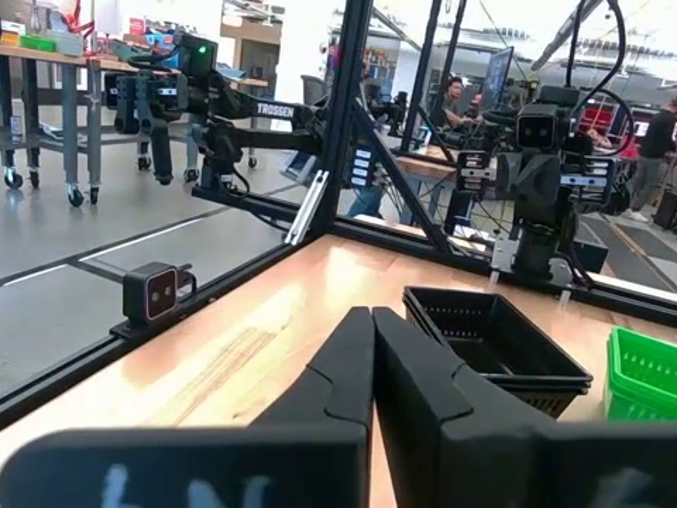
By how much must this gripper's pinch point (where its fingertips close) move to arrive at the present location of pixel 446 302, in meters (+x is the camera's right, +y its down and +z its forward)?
(0.107, 0.034, 0.387)

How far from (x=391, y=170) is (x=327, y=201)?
0.127 m

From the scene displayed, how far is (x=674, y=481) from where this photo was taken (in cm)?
3.5

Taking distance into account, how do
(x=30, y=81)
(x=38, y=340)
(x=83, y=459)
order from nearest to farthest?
1. (x=83, y=459)
2. (x=38, y=340)
3. (x=30, y=81)

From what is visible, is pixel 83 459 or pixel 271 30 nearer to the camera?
pixel 83 459

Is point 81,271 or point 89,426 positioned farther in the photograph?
point 81,271

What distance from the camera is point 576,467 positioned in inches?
1.41

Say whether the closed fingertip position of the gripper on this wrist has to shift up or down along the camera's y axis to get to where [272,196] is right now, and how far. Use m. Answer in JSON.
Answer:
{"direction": "up", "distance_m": 0.141}

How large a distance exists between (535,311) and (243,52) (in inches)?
173.48

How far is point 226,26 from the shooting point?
431.2cm

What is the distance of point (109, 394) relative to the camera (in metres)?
0.349

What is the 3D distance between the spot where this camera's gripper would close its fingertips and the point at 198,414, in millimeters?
283

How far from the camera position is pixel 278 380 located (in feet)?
1.321

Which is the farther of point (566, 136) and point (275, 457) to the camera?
point (566, 136)

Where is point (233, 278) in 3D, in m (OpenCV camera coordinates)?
(-0.135, 0.032, 0.585)

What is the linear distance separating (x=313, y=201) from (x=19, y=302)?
2006mm

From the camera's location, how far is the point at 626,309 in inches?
27.33

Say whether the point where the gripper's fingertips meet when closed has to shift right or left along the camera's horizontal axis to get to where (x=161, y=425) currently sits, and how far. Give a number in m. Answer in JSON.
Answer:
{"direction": "left", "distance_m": 0.138}

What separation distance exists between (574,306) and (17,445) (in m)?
0.692

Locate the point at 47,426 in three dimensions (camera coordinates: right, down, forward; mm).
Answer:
(-199, 118, 307)

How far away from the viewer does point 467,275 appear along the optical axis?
0.748 m

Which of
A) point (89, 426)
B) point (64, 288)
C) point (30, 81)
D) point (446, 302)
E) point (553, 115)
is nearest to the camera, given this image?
point (89, 426)

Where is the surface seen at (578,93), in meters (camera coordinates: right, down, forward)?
(0.321, -0.214, 0.610)

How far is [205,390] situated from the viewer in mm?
374

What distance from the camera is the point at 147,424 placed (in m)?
0.327

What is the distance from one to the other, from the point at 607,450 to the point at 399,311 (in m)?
0.557

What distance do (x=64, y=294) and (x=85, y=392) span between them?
225.1 centimetres
